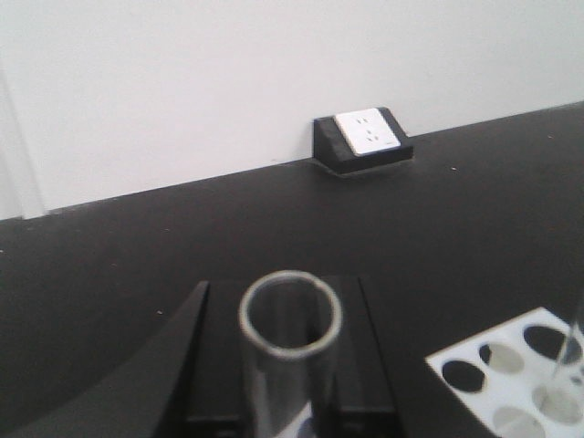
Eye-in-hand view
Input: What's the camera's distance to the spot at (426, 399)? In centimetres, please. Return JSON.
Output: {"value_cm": 7.6}
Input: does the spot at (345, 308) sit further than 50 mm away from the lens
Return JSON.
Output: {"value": true}
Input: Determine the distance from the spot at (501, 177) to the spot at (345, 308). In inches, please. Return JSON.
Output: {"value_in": 26.6}
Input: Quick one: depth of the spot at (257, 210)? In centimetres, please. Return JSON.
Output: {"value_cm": 61.2}
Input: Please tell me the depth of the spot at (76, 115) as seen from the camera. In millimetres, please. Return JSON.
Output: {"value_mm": 591}
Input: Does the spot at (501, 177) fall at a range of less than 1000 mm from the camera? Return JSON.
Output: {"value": true}
